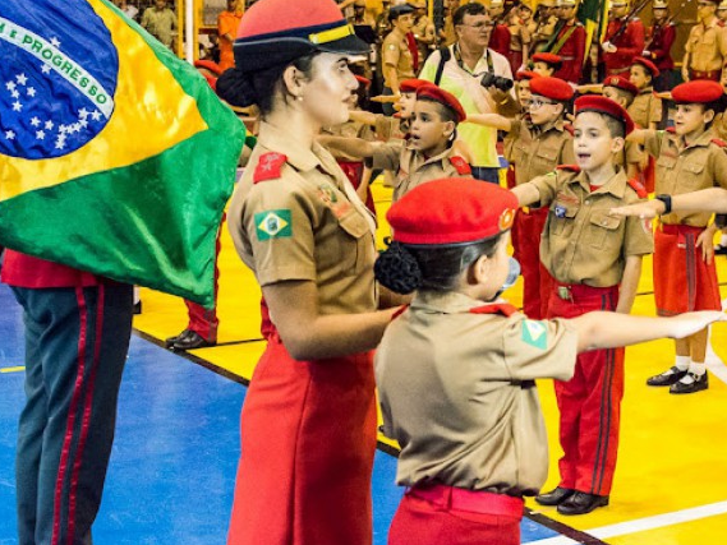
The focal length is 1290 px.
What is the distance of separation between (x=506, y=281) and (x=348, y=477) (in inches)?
24.9

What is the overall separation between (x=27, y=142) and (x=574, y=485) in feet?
10.1

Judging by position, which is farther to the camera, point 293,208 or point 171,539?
point 171,539

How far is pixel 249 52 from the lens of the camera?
123 inches

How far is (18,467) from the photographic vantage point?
13.1 ft

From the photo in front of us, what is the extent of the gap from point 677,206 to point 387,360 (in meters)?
1.83

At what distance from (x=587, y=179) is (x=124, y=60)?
8.86ft

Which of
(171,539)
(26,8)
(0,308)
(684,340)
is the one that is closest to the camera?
(26,8)

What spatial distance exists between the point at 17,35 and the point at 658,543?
3.23 meters

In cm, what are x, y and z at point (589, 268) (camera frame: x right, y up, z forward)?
(99, 2, 566)

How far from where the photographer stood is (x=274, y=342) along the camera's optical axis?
318 cm

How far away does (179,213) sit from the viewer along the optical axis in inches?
151

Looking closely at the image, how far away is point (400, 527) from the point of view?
3134 mm

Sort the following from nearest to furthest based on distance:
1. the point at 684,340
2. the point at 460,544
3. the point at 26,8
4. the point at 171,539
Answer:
the point at 460,544 → the point at 26,8 → the point at 171,539 → the point at 684,340

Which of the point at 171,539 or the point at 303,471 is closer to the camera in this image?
the point at 303,471

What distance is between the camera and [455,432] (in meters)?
3.02

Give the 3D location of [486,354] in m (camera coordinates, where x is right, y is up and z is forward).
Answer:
(0.28, -0.19, 2.96)

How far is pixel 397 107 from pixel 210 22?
11.8 m

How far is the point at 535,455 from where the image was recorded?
10.0ft

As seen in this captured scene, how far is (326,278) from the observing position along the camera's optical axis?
3112mm

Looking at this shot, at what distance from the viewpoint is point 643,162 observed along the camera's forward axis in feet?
34.9

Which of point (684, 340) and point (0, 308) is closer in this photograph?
point (684, 340)

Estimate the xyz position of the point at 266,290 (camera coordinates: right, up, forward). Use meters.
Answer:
(-0.23, -0.04, 3.05)
